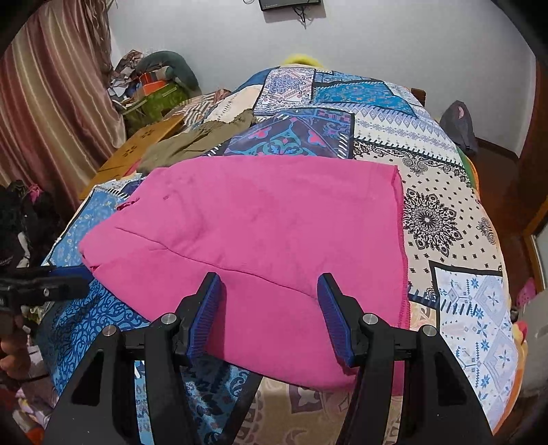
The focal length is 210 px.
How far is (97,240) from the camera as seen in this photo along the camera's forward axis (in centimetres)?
15.2

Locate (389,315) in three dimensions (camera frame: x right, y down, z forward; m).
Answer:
(0.069, 0.050, 0.097)

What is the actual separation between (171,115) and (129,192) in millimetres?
893

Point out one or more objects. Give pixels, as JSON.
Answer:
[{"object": "curtain", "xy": [48, 113]}, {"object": "brown board", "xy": [144, 147]}]

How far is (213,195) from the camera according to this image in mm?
178

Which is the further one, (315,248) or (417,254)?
(417,254)

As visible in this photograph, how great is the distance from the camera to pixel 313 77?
57.9 cm

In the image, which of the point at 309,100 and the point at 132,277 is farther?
the point at 309,100

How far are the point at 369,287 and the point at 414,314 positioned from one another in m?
0.064

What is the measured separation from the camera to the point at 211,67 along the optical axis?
1.307m

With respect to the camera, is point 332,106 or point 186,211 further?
point 332,106

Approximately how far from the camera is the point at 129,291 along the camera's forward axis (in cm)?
11.4

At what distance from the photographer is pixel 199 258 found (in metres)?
0.133

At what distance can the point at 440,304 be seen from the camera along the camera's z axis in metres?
0.134

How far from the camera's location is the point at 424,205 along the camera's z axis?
22.2 cm

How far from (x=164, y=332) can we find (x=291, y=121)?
0.356m

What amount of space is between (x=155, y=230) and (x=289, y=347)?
130mm

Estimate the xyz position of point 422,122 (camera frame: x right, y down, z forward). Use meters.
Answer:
(0.309, -0.208, 0.300)
